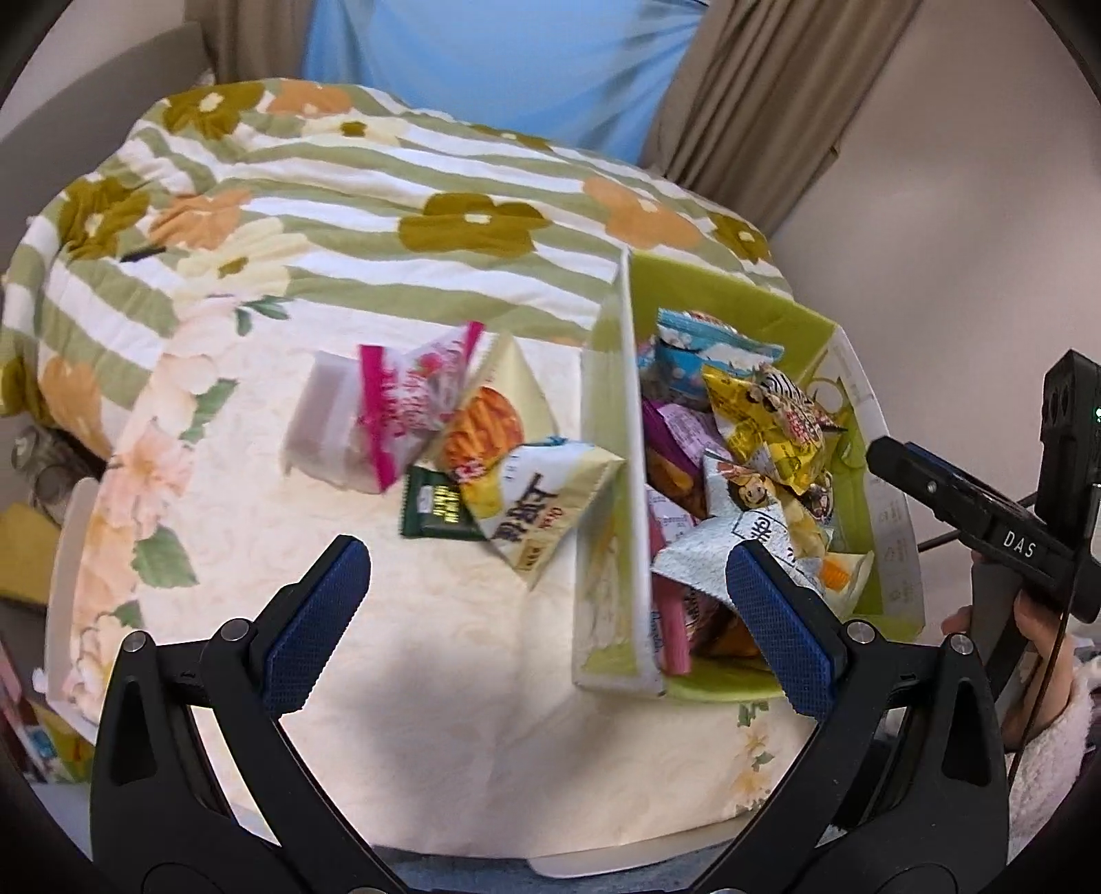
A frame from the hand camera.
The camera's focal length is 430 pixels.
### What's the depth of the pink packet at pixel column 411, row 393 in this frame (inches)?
10.6in

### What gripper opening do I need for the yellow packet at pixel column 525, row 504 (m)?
0.060m

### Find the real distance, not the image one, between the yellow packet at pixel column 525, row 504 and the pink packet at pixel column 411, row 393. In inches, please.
4.1in

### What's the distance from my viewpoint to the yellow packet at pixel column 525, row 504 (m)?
0.241m

